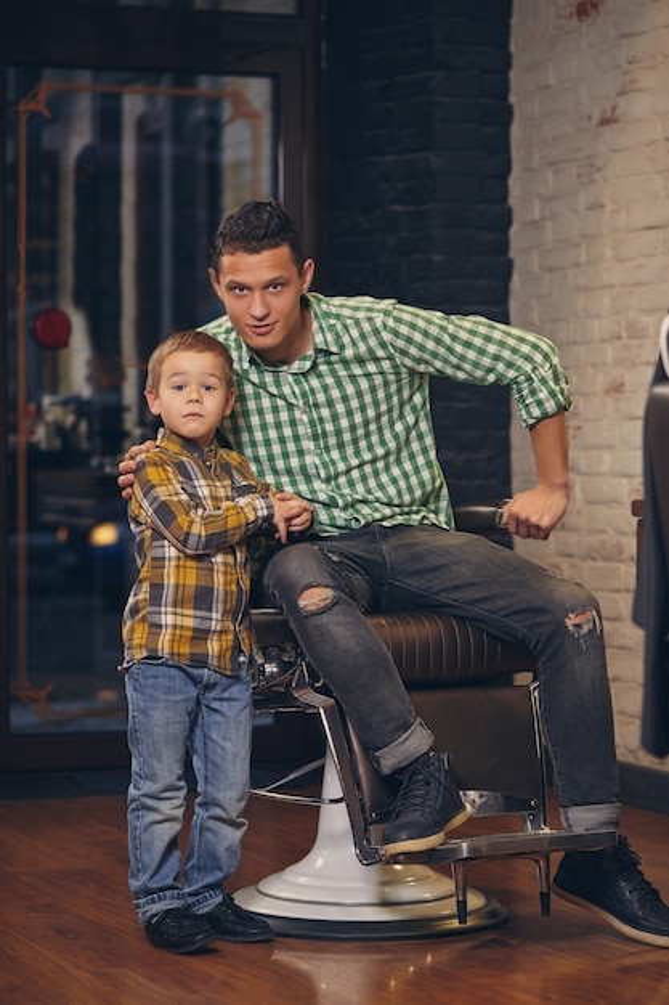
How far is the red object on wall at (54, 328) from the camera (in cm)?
707.8
